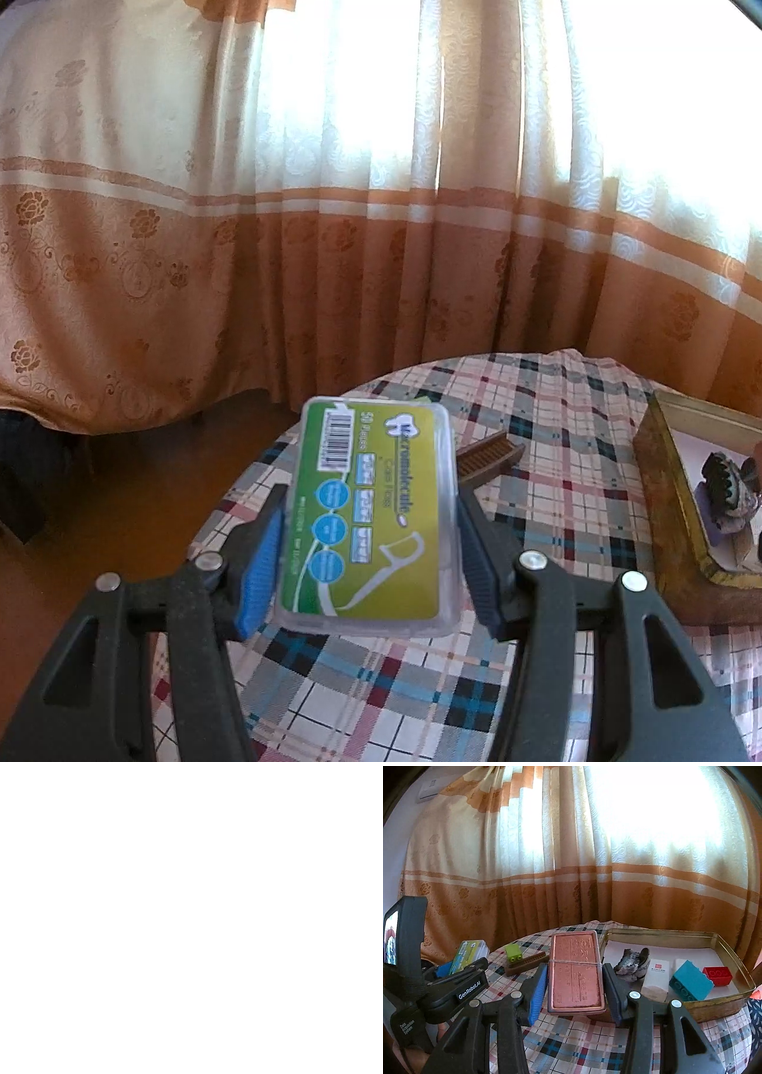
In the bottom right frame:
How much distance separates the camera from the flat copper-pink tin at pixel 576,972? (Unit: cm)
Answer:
11.1 cm
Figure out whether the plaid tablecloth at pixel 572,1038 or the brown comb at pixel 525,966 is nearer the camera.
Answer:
the plaid tablecloth
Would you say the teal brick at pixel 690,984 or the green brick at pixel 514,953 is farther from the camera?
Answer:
the green brick
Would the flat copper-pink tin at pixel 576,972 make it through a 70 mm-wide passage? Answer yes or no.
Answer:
yes
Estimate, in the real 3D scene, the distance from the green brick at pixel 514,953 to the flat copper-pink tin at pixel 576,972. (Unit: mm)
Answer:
219 mm
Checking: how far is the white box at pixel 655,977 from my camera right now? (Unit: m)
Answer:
0.187 m
